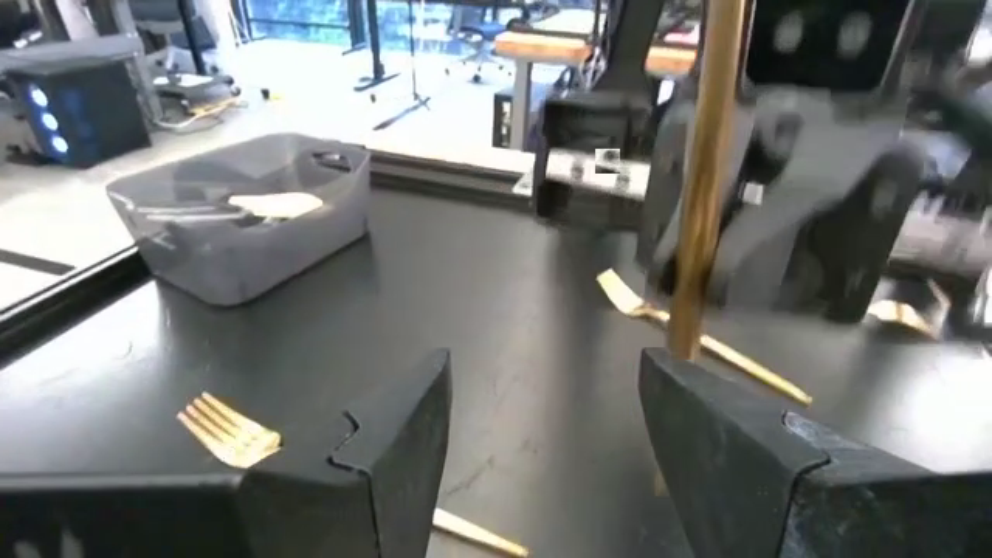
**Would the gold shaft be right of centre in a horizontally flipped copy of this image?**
No

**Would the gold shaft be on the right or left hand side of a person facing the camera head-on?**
Left

